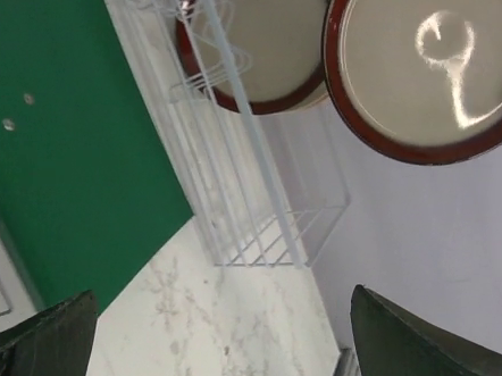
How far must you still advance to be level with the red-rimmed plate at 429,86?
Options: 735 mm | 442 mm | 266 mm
266 mm
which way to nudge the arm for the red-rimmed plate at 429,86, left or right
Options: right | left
right
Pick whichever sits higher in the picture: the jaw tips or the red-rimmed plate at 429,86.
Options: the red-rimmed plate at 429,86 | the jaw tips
the red-rimmed plate at 429,86
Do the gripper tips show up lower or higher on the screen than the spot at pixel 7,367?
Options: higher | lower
higher
